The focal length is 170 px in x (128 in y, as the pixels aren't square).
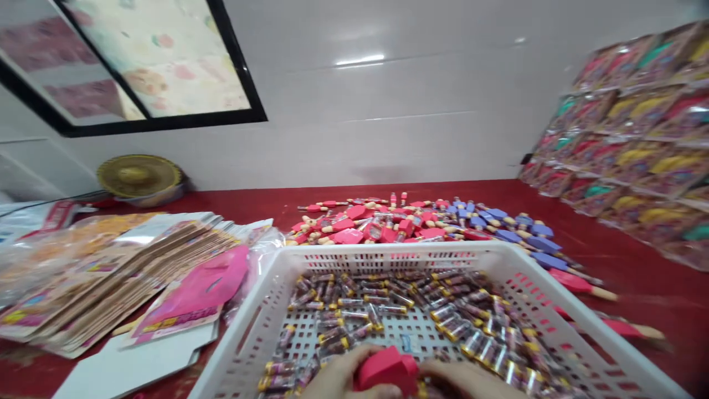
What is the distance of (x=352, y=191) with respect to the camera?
45.59 inches

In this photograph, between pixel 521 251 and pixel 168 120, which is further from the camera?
pixel 168 120

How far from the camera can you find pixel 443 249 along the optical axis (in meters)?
0.46

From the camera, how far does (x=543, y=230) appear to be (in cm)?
67.3

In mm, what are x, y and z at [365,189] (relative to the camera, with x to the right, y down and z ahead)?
(105, -93, 1166)

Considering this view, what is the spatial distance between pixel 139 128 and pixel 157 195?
0.56m

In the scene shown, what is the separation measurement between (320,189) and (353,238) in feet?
2.67

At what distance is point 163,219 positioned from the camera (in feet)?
2.56

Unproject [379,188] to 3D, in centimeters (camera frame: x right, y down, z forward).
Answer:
(19.9, -9.9, 115.5)

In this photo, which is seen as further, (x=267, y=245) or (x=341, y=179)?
(x=341, y=179)

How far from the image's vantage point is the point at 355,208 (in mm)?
643

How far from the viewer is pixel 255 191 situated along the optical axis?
53.54 inches

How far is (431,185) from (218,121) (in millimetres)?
1360

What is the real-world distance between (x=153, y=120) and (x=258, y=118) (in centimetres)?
66.2

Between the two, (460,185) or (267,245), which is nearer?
(267,245)

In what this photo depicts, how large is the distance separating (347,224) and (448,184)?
813 mm

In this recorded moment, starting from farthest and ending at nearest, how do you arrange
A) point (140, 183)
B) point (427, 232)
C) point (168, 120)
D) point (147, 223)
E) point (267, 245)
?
1. point (140, 183)
2. point (168, 120)
3. point (147, 223)
4. point (267, 245)
5. point (427, 232)

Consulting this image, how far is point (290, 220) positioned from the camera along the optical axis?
35.13 inches

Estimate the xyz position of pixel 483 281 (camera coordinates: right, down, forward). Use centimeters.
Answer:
(37.0, 29.8, 48.2)

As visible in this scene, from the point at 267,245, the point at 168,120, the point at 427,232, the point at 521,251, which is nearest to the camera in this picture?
the point at 521,251

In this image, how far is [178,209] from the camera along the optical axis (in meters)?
1.26

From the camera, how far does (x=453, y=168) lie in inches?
52.30

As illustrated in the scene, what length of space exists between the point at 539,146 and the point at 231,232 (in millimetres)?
1693
